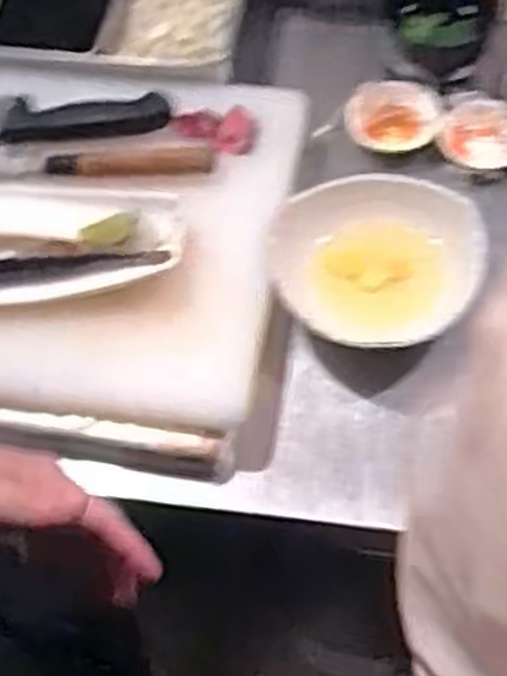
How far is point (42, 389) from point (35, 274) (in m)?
0.081

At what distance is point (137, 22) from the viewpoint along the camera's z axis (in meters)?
0.799

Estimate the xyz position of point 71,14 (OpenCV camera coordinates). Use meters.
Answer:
(-0.172, -0.305, 0.881)

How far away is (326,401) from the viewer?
25.97 inches

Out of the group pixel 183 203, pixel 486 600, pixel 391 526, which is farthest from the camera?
pixel 183 203

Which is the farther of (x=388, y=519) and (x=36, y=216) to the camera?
(x=36, y=216)

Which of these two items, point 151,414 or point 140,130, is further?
point 140,130

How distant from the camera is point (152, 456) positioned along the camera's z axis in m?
0.639

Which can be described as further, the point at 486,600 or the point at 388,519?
the point at 388,519

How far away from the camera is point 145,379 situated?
2.115 feet

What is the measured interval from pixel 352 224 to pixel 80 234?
0.655ft

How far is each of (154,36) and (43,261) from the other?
0.244m

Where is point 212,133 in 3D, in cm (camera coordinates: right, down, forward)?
(-3.2, -15.9, 72.2)

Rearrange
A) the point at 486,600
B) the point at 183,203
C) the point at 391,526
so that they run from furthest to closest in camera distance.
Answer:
the point at 183,203 → the point at 391,526 → the point at 486,600

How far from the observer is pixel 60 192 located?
2.290 ft

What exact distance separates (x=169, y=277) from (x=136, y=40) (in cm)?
24.4

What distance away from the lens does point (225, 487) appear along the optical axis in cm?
63.7

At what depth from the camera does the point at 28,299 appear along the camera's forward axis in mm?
658

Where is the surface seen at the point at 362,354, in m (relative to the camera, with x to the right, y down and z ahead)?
(0.079, 0.012, 0.667)

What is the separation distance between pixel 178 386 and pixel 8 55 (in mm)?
329

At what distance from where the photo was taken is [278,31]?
84.1cm

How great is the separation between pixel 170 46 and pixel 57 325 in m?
0.266

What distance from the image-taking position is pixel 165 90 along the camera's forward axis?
29.35 inches
